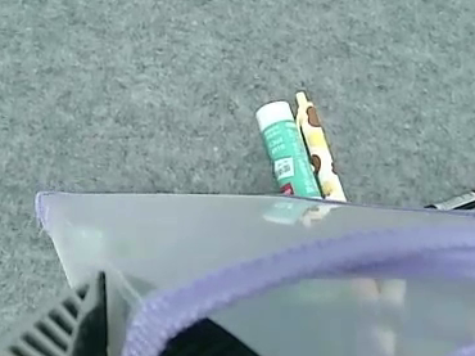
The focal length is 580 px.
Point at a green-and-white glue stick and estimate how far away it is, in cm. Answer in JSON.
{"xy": [286, 148], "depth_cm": 32.3}
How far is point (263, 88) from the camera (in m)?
0.356
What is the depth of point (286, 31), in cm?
37.6
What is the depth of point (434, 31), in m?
0.394
